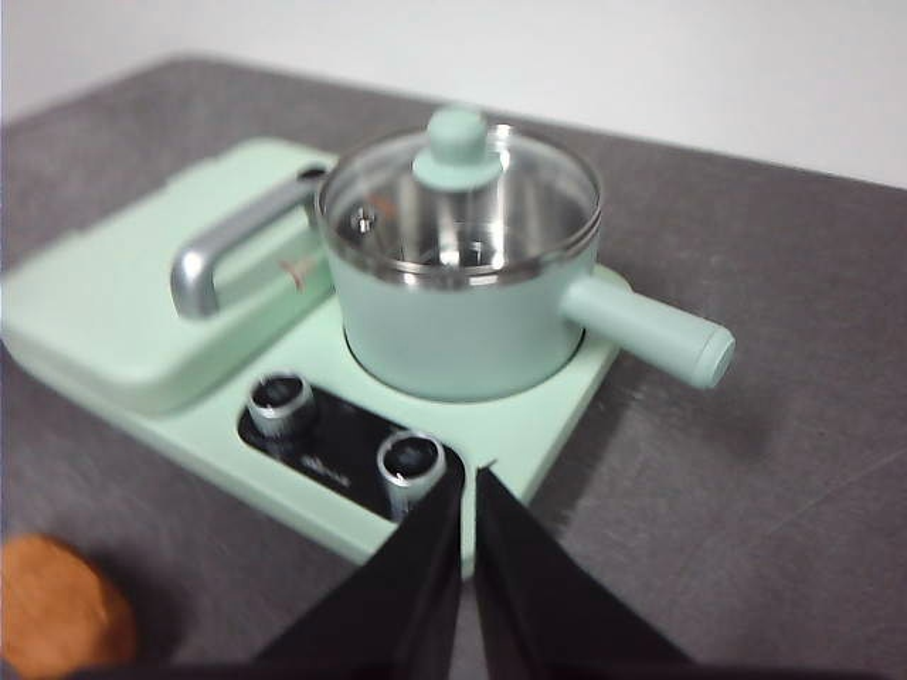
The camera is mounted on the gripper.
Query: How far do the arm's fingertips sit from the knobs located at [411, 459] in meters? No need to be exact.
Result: Roughly 0.19 metres
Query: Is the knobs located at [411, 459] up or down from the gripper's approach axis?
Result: Down
